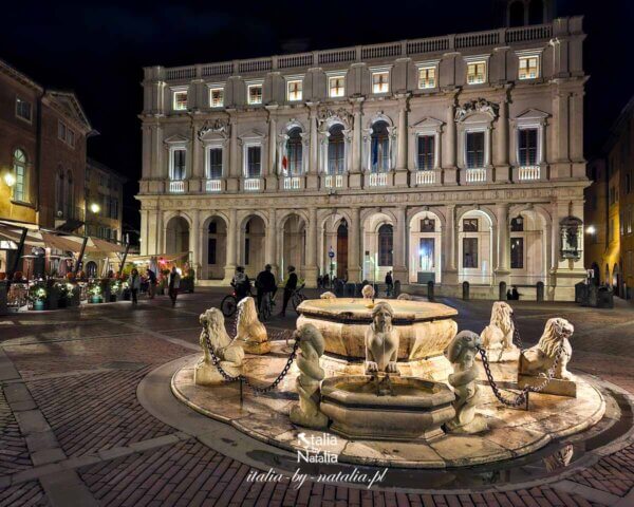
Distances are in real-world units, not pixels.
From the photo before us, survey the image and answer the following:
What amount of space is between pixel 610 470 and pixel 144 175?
116 ft

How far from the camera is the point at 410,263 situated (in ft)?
106

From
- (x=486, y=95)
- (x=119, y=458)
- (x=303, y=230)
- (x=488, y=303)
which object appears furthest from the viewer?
(x=303, y=230)

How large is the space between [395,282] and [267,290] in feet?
46.1

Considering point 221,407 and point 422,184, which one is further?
point 422,184

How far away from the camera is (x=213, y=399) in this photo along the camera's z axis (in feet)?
19.9

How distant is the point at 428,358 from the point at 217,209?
28.0 meters

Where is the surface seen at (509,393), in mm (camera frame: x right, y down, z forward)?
(2935, 2131, 6629)

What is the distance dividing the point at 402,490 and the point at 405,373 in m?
3.14

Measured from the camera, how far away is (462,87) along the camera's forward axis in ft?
94.3

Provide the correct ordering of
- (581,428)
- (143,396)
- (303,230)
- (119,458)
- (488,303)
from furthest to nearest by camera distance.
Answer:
(303,230) → (488,303) → (143,396) → (581,428) → (119,458)

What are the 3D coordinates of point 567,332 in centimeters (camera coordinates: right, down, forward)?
(361, 113, 626)

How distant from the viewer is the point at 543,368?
6.68 m

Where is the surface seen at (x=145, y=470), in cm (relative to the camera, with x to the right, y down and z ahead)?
(-162, 205, 412)

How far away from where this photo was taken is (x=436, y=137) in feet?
96.5

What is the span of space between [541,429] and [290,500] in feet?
10.7

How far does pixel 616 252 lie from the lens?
33.3 m

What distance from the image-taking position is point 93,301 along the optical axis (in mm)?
20594

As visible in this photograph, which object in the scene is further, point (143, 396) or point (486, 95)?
point (486, 95)

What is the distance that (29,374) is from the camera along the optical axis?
7.52m

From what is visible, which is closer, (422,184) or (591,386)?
(591,386)

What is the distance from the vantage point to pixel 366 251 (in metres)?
33.2

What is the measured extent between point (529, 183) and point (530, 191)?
1.76 feet
